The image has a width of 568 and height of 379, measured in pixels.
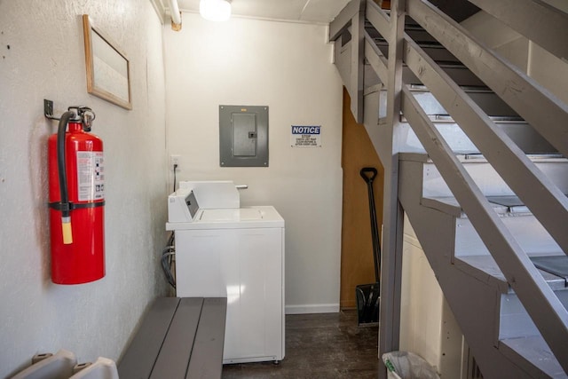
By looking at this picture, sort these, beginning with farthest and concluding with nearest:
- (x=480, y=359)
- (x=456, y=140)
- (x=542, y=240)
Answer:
(x=456, y=140)
(x=542, y=240)
(x=480, y=359)

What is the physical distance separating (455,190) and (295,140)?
1.81m

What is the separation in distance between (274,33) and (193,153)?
1235 millimetres

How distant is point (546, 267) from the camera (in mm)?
1108

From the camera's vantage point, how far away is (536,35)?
81cm

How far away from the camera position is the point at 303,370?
7.00ft

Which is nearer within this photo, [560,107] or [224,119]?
[560,107]

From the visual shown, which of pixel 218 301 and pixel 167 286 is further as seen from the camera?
pixel 167 286

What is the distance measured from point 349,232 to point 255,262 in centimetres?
119

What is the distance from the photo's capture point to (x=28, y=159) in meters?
0.81

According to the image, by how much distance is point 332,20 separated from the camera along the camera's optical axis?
8.82 ft

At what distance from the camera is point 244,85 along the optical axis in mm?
2723

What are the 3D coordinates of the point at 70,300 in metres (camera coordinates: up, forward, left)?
(-0.35, 1.02, 0.68)

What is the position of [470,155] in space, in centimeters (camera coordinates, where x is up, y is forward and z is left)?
(15, 140, -81)

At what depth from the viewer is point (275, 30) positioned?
8.93 ft

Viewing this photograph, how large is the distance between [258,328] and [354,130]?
1.84m

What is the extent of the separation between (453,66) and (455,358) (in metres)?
1.80

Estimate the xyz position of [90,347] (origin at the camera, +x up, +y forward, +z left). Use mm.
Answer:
(-577, 1170, 705)

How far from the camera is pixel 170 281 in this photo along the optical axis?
2281 millimetres

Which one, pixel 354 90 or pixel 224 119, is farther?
pixel 224 119

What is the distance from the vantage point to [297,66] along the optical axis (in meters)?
2.78

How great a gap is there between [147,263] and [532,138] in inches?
90.9

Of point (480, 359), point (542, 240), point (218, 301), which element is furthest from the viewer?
point (218, 301)
